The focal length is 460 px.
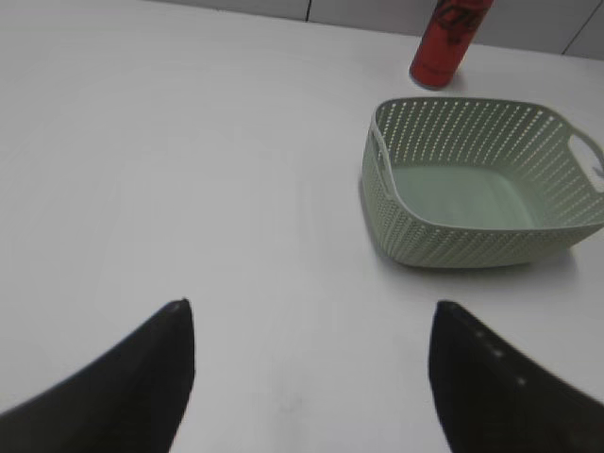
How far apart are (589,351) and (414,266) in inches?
6.51

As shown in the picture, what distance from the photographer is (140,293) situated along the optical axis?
15.36 inches

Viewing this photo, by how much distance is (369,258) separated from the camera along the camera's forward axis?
439 millimetres

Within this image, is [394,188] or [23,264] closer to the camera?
[394,188]

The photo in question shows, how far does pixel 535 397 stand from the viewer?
0.249 ft

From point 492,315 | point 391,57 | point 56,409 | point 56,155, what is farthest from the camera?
point 391,57

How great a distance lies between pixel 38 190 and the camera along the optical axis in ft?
1.44

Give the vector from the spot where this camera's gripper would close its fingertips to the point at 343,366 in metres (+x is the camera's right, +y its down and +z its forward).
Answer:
(0.029, 0.092, 0.256)

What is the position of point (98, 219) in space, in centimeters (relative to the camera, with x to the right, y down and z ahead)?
(-18.9, 0.5, 42.7)

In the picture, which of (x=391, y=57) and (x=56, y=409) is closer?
(x=56, y=409)

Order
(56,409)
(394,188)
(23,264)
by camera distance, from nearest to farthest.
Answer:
1. (56,409)
2. (394,188)
3. (23,264)

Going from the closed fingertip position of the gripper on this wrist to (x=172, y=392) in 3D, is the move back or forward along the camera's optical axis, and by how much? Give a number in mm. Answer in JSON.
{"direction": "back", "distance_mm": 17}

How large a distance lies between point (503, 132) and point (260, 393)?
0.35 meters

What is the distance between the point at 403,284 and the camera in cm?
42.7

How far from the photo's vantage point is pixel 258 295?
40.2 cm

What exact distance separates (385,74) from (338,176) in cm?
20.2

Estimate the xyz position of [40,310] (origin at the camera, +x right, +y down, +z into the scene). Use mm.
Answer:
(-210, 77, 371)

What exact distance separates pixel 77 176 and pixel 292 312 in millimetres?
249

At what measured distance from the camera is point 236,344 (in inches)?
14.77

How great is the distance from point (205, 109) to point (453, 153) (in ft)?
0.93

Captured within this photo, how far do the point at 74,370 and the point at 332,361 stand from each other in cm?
19.7

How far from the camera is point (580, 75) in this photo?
683mm

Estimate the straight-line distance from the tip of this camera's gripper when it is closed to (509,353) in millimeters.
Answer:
48

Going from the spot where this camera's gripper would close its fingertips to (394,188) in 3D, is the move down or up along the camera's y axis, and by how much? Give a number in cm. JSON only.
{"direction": "up", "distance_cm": 5.2}

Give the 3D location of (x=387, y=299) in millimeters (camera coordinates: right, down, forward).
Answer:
(74, 77, 416)

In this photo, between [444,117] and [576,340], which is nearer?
[576,340]

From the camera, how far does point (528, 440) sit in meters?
0.07
